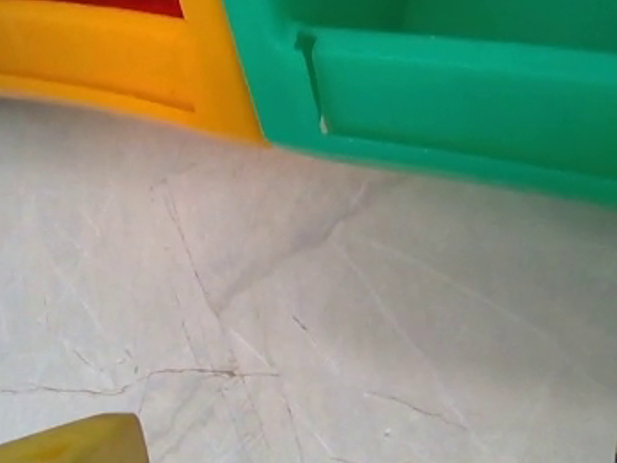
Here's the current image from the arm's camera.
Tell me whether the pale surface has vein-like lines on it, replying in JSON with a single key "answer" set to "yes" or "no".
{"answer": "yes"}
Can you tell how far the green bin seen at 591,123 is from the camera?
Approximately 10.7 cm.
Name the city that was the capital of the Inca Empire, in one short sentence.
The capital of the Inca Empire was Cusco.
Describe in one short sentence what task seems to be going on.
The gripper seems to be working near some colourful plastic bins, perhaps to sort or pick up items.
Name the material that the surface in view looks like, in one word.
Marble
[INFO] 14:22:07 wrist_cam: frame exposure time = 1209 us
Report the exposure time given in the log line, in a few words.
1209 us
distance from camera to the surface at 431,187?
Approximately 16.2 cm.
